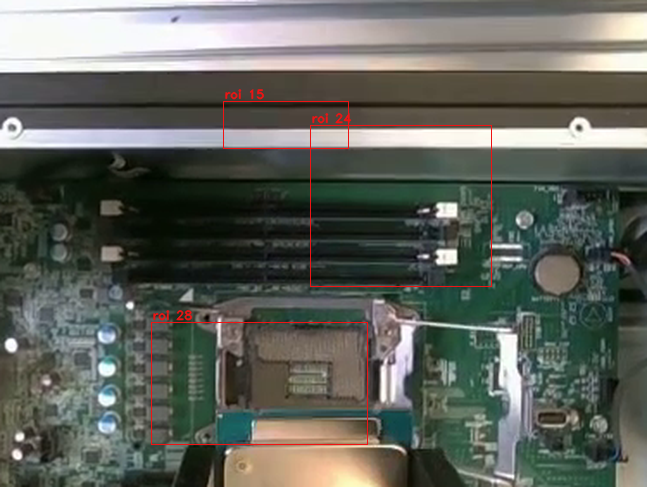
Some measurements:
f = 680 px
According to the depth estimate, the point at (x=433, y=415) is 31.6 centimetres from the camera.
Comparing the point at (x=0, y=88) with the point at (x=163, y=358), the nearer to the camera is the point at (x=0, y=88).
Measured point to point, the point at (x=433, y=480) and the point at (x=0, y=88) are 13.1 centimetres apart.
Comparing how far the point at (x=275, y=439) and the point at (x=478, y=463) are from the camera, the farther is the point at (x=478, y=463).
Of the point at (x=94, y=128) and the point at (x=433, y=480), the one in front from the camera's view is the point at (x=433, y=480).
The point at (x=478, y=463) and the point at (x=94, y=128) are 24.0 centimetres apart.
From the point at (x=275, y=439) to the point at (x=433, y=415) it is 18.5 centimetres.
